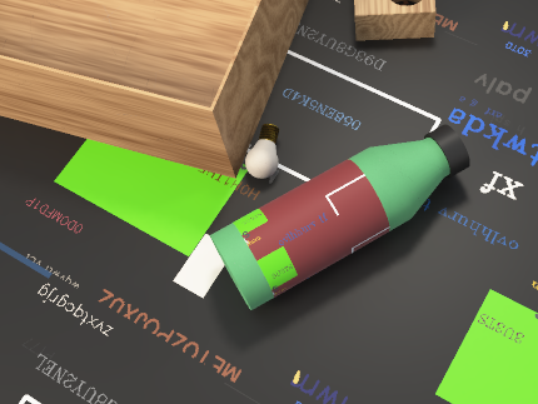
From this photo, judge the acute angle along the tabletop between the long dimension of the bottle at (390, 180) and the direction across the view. About 29°.
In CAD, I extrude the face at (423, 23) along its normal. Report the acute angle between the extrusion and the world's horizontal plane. About 0°.
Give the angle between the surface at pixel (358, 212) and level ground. About 36°.
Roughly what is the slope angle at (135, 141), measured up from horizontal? About 90°.
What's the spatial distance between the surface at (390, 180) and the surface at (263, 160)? About 9 cm.
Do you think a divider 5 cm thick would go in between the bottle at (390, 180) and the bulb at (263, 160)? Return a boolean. False
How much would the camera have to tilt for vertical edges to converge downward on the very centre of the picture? About 26°.
